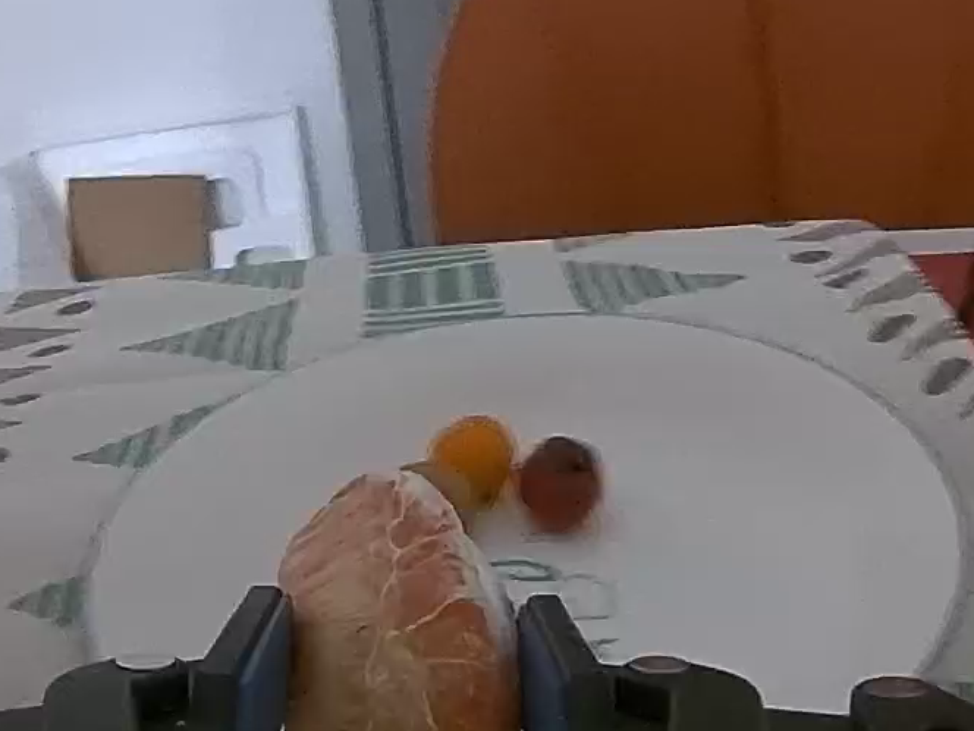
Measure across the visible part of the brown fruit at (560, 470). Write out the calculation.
Physical span ≈ 2.6 cm
Edges: (560, 436), (560, 533)
Span in the image = 533 − 436 = 97 px
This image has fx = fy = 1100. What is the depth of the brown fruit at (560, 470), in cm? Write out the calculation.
Distance = focal length × physical span ÷ span in the image = 1100 × 2.6 ÷ 97 = 29.5 cm
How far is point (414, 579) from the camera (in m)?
0.130
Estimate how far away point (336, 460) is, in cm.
31.9
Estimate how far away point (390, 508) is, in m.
0.144
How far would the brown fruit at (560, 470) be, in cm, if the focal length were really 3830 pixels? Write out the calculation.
Distance = focal length × physical span ÷ span in the image = 3830 × 2.6 ÷ 97 = 102.7 cm
